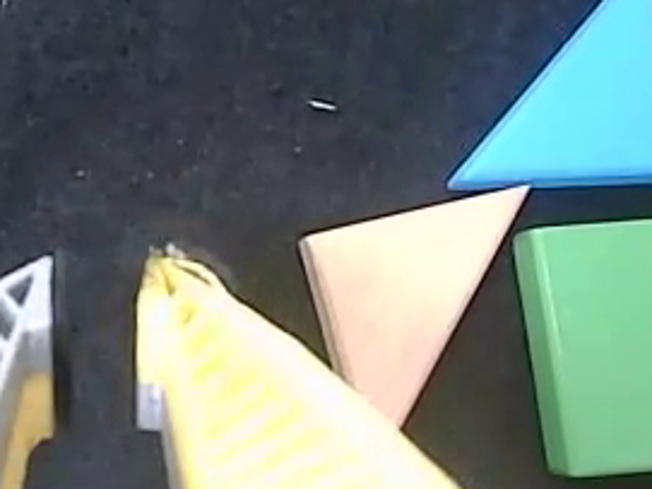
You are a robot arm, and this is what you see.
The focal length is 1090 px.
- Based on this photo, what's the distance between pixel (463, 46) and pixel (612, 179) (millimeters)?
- 29 mm
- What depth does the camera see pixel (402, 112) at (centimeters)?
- 17.0 cm
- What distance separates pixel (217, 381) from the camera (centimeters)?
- 11.4 cm
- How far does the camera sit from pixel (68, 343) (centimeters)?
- 15.5 cm
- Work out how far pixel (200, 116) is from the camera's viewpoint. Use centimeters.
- 16.3 cm
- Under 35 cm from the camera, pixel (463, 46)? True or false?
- true
